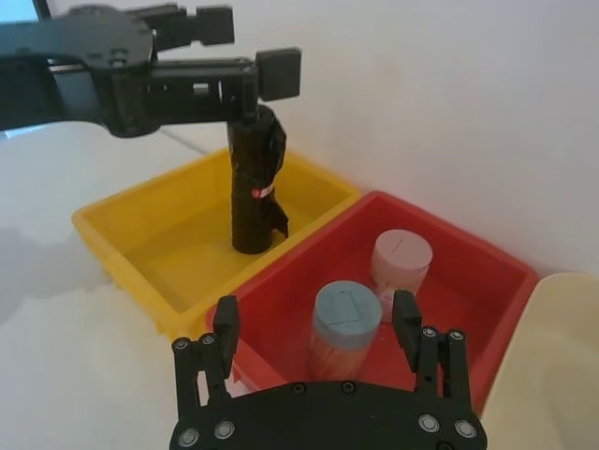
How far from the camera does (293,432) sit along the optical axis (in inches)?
3.89

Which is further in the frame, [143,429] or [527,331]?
[527,331]

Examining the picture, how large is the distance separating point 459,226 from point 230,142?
0.243 metres

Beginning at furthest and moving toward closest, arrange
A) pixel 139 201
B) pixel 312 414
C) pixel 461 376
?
pixel 139 201 > pixel 461 376 > pixel 312 414

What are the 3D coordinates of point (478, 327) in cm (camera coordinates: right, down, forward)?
(17.3, 9.9, 35.3)

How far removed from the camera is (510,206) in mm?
337

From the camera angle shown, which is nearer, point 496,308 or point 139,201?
point 496,308

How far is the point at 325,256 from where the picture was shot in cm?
36.4

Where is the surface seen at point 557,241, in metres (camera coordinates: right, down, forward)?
(0.231, 0.015, 0.327)

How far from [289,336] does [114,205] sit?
0.715 ft

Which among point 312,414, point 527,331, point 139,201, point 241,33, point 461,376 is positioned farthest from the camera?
point 241,33

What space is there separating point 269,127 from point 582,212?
0.272 meters

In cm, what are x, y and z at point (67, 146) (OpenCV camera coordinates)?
(-36.1, -12.2, 56.7)

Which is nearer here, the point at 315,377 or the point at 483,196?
the point at 315,377

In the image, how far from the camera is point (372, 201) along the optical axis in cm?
39.2

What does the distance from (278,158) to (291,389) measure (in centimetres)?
25.0

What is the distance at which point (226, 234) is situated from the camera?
434 mm

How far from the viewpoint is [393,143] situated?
1.246 feet

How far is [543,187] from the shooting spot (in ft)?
1.024

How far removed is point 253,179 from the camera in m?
0.343

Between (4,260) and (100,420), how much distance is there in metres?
0.228

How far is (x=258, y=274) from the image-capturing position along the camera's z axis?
30.3cm

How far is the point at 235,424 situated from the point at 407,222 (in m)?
0.320
